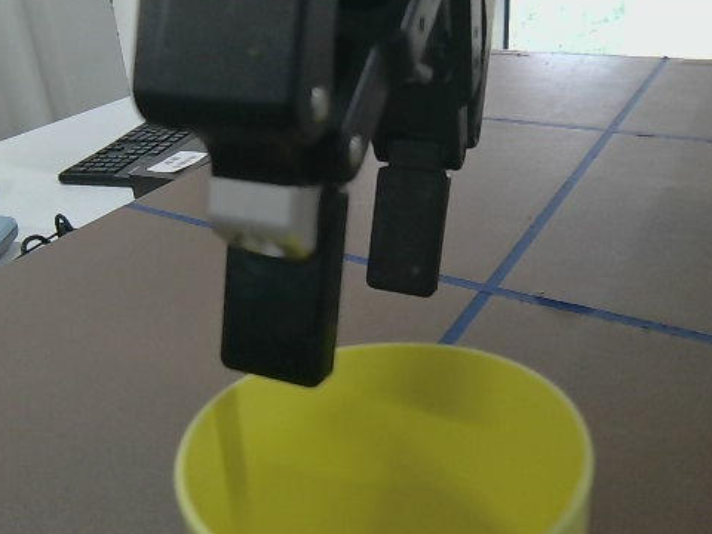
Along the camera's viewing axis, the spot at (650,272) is 21.1 in out.
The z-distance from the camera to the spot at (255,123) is 4.3 in.
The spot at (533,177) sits 28.2 in from the camera.
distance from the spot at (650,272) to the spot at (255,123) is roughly 19.4 in
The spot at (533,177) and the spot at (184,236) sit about 14.1 in from each other.
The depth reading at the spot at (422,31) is 5.4 in.
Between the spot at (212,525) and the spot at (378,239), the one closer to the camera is the spot at (212,525).
